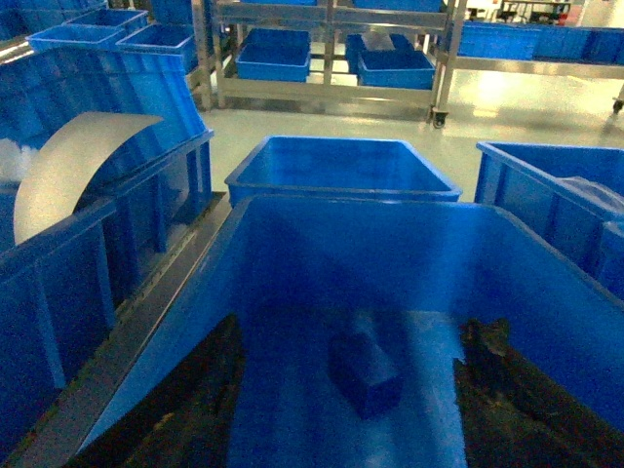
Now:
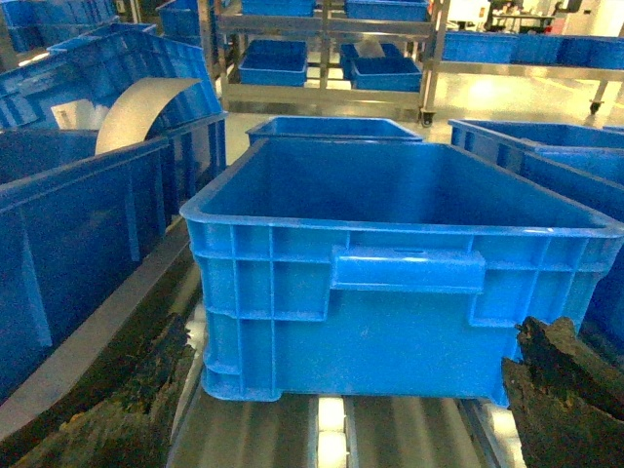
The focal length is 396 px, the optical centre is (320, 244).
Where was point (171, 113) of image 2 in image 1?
[126, 155]
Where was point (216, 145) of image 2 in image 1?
[198, 174]
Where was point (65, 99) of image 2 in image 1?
out of view
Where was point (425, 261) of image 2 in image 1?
out of view
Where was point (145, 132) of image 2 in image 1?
[77, 198]
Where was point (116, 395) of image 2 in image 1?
on the gripper
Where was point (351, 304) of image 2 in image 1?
out of view
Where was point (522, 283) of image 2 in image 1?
out of view
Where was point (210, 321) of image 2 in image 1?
out of view
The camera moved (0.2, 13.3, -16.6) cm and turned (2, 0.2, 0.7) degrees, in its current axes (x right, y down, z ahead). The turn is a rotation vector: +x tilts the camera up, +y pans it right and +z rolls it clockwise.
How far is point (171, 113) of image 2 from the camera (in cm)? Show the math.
Same point in image 1: (126, 155)
Lens distortion: small
Without the rotation = (126, 155) rotated by (-2, -0.2, -0.7) degrees = (125, 172)
Shift in y = 172 - 113 = 59 px
Pixels from centre = 172 - 244 = -72 px
Depth = (focal length × move down - pixels from centre × move ahead) / shift = (396 × 13.3 - (-72) × (-16.6)) / 59 = (5266.8 - 1195.2) / 59 = 4071.6 / 59 = 69.0 cm
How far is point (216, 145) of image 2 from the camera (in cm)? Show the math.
Same point in image 1: (198, 174)
Lens distortion: small
Without the rotation = (198, 174) rotated by (-2, -0.2, -0.7) degrees = (196, 190)
Shift in y = 190 - 145 = 45 px
Pixels from centre = 190 - 244 = -54 px
Depth = (focal length × move down - pixels from centre × move ahead) / shift = (396 × 13.3 - (-54) × (-16.6)) / 45 = (5266.8 - 896.4) / 45 = 4370.4 / 45 = 97.1 cm
